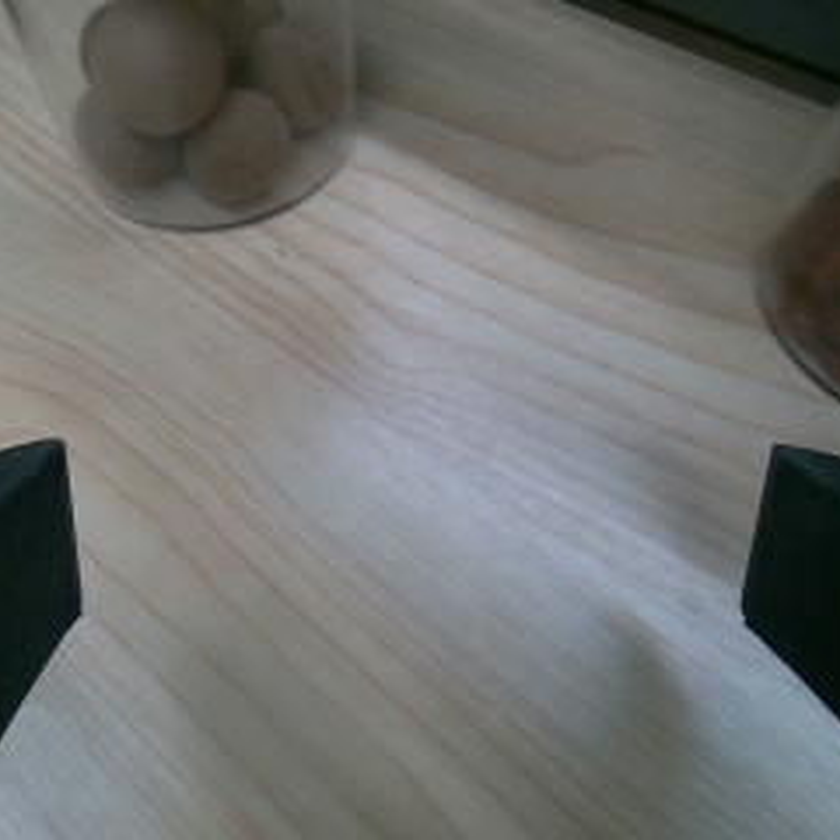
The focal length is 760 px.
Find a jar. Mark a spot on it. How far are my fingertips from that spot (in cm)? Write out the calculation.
Where the fingertips would meet: at (401, 464), depth ≈ 11.2 cm
Jar: at (197, 85), depth ≈ 13.2 cm
Ahead = object depth − fingertip depth = 13.2 − 11.2 = 2.0 cm
Right of the fingertips ≈ -3.4 cm
Down from the fingertips ≈ -6.4 cm
Total distance = √(ahead² + right² + down²) = √(2.0² + (-3.4)² + (-6.4)²) = 7.5 cm
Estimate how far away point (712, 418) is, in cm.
13.1
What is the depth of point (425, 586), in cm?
12.0
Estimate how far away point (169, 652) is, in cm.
11.7
